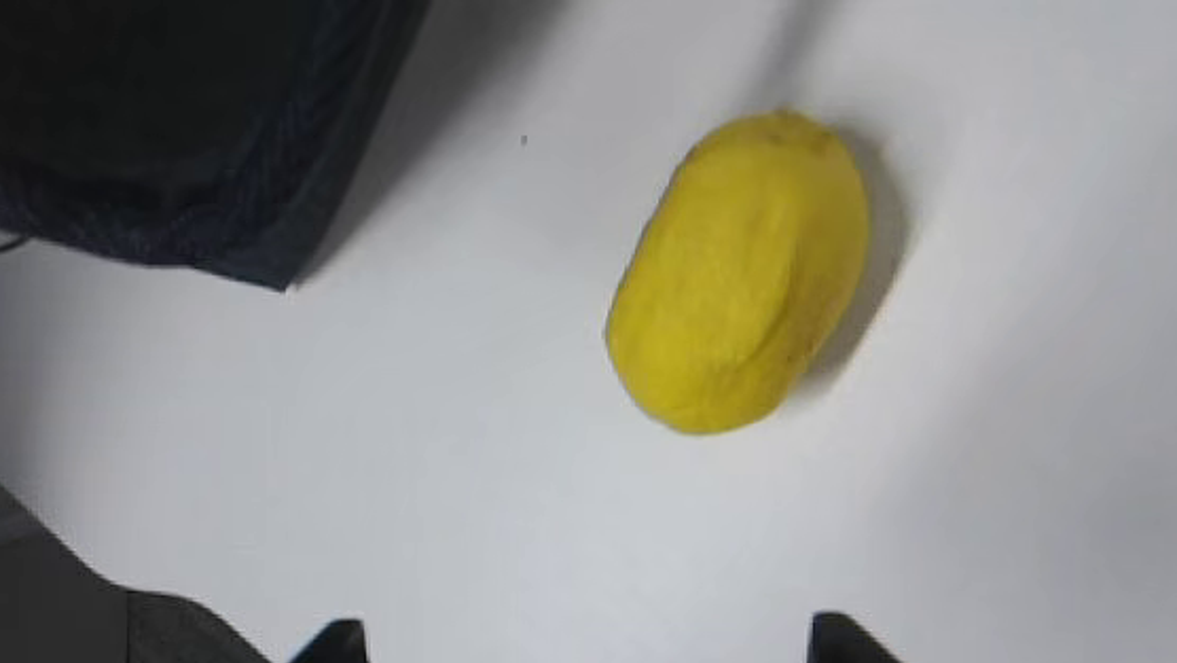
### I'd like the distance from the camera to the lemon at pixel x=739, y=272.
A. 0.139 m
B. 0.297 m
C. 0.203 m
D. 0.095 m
C

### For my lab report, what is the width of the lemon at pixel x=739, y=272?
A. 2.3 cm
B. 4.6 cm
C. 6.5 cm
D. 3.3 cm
B

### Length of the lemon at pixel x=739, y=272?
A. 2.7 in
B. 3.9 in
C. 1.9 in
A

